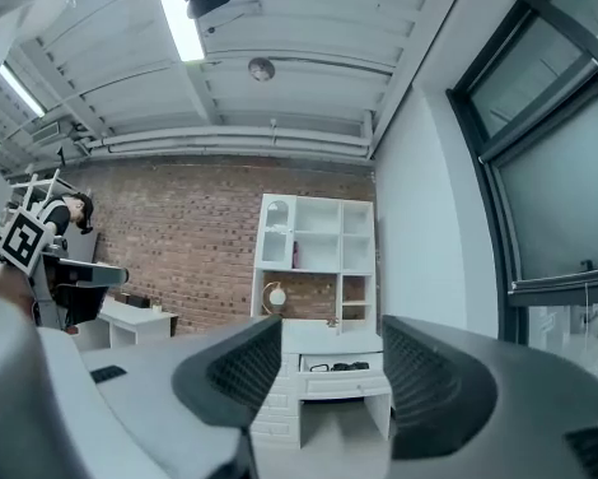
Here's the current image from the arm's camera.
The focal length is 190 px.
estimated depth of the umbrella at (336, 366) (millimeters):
1024
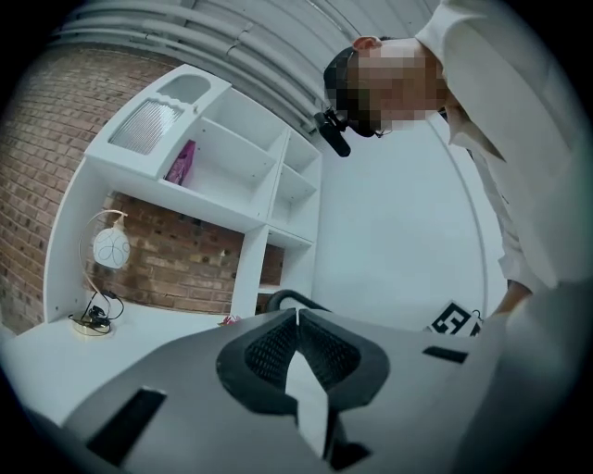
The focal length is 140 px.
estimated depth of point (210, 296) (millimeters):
637
